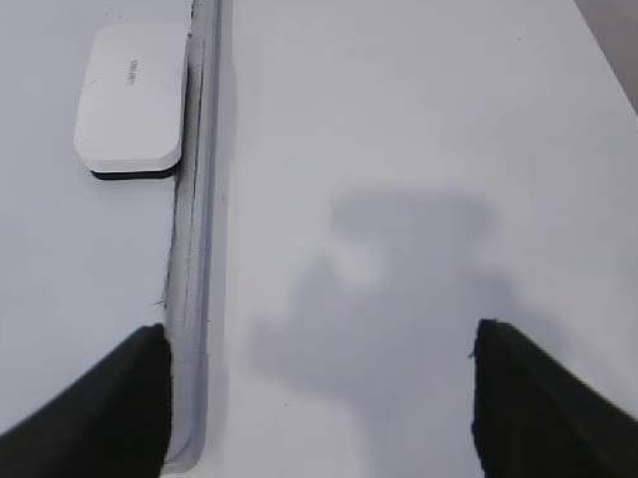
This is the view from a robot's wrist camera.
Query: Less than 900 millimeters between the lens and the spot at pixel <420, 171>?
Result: Yes.
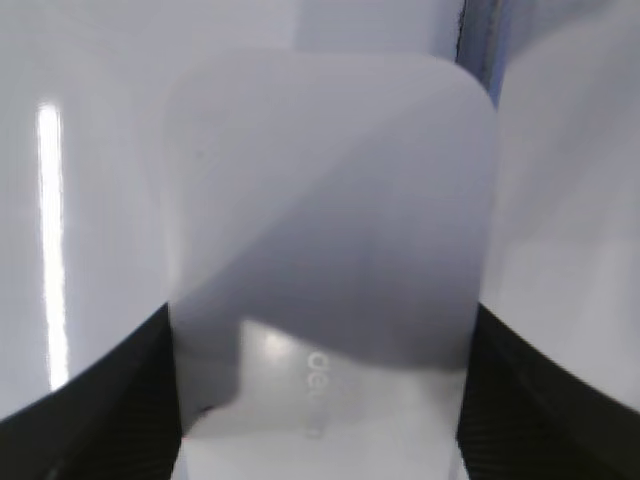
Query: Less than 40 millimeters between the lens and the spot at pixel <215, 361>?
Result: No.
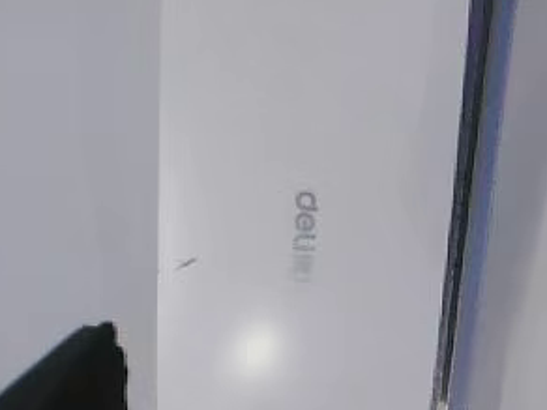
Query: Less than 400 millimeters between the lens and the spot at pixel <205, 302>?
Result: Yes.
